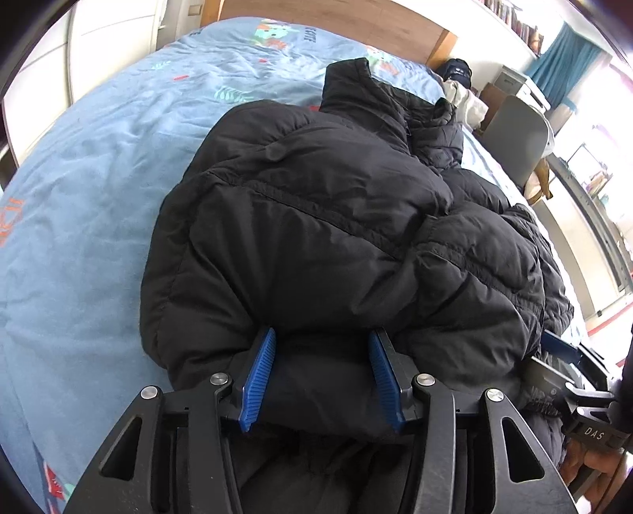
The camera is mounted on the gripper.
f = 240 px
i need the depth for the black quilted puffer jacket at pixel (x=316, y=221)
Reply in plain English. The depth is 0.110 m.
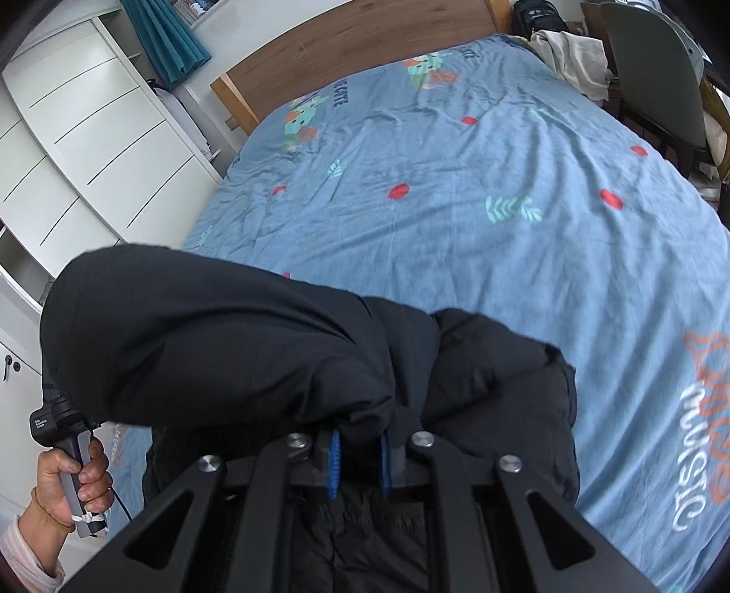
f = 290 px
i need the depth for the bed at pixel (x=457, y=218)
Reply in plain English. The depth is 0.389 m.
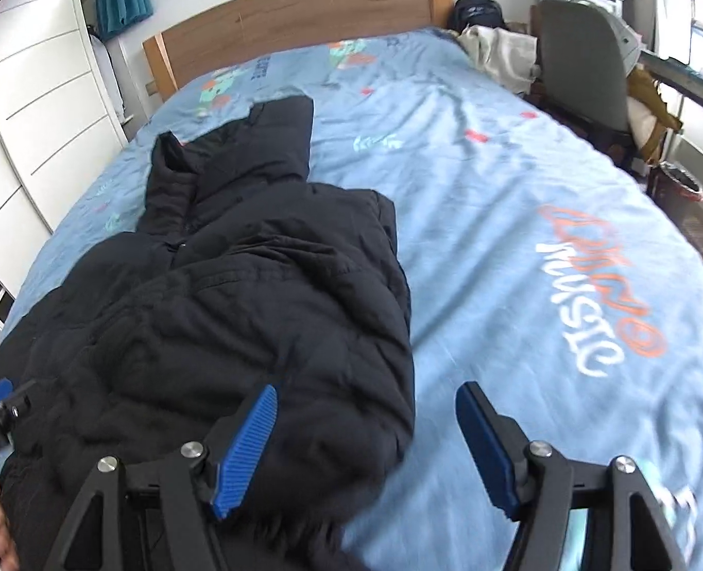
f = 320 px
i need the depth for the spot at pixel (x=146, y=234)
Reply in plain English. The depth is 0.350 m.
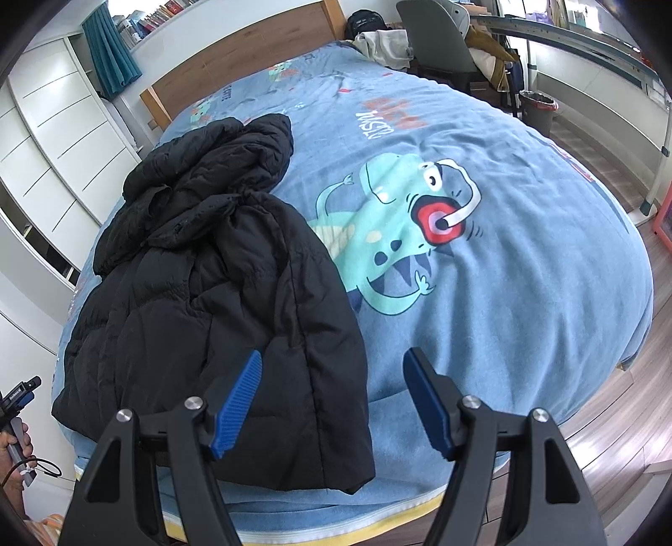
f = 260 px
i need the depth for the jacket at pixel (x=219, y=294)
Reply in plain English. The depth is 0.222 m.
